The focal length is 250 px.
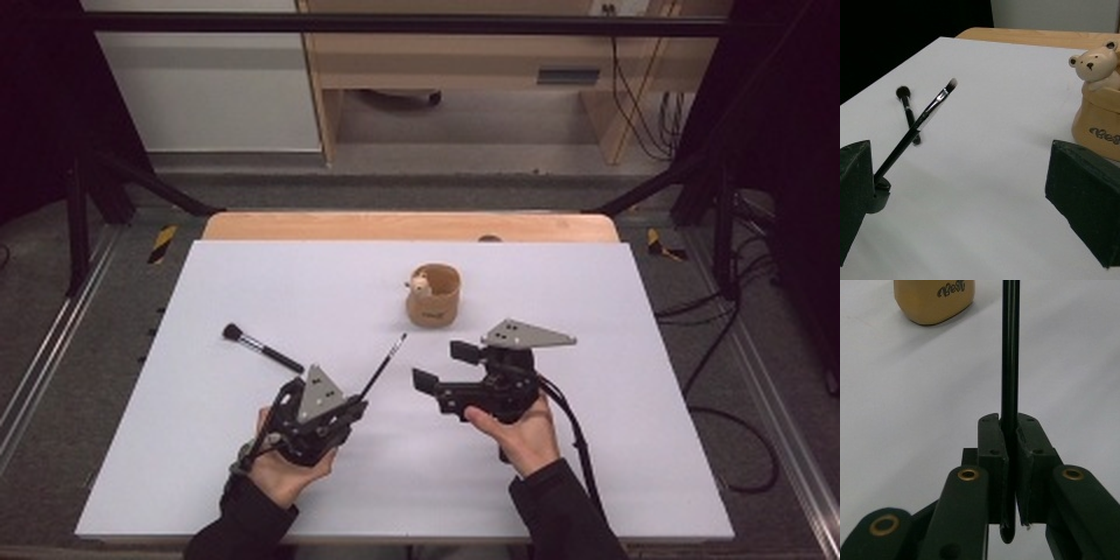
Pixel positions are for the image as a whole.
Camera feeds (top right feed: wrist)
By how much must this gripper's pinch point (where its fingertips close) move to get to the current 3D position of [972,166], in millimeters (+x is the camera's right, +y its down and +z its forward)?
(1, 21, 173)

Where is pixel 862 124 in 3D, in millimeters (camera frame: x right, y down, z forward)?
(-194, -26, 395)

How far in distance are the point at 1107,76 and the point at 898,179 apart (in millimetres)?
229

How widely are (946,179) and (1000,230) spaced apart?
0.273 feet

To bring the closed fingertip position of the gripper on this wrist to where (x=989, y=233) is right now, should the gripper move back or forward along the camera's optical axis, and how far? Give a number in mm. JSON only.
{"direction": "forward", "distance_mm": 113}

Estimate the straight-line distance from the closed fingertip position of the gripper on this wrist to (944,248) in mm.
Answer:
142

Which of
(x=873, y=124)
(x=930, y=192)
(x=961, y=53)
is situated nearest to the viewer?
(x=930, y=192)

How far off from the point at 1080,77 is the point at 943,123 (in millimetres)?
189

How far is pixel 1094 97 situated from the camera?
0.225 metres

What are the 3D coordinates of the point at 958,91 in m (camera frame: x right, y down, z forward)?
(-0.036, -0.077, 0.405)

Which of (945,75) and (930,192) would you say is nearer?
(930,192)

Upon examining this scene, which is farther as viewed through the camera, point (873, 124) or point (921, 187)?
point (873, 124)

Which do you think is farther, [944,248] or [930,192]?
[930,192]

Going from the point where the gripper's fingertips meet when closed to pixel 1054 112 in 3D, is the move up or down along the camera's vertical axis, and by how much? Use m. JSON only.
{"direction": "up", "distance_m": 0.041}

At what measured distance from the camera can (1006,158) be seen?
0.285 m

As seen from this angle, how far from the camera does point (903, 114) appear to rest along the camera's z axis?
389 millimetres

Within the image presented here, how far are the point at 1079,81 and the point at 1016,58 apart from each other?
12.1 cm

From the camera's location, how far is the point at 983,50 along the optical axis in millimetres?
489

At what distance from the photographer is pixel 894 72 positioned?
0.513 metres

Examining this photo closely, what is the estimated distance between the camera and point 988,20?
5.104 feet

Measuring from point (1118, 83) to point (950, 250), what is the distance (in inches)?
7.56

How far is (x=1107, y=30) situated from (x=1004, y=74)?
122.2 cm

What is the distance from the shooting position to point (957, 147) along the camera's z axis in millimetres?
312

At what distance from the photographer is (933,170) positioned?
0.291 metres

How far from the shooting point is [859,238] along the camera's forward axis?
0.791 ft

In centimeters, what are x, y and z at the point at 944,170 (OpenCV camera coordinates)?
(-4.1, 3.6, 28.8)

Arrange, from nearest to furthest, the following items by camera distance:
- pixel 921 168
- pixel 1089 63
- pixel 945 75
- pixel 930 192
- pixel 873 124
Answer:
1. pixel 1089 63
2. pixel 930 192
3. pixel 921 168
4. pixel 873 124
5. pixel 945 75
